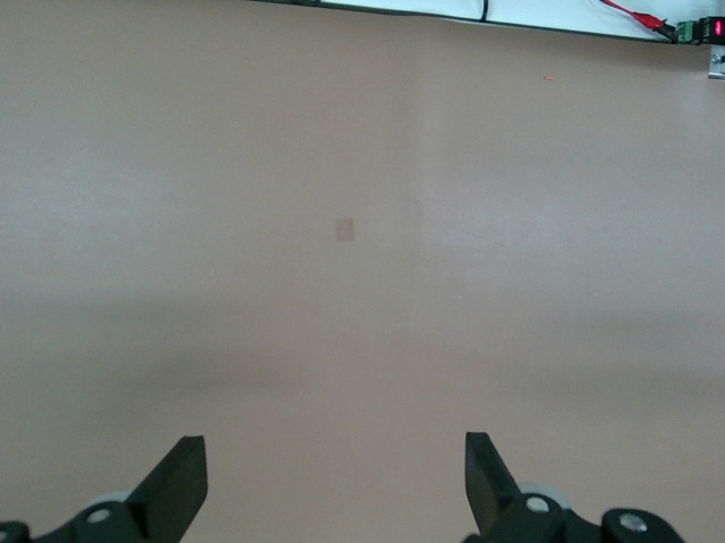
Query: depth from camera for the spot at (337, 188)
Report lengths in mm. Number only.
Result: 574
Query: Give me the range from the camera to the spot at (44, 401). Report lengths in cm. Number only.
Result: 56
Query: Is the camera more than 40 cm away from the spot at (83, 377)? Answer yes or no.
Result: Yes.
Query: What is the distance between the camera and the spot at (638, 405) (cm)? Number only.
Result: 62
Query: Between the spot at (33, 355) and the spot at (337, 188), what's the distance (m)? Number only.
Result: 0.44
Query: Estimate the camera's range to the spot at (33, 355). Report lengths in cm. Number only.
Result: 56
